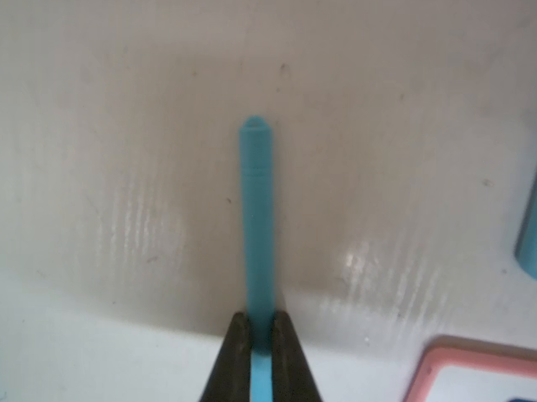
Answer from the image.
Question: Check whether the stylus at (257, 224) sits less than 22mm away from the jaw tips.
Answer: Nope.

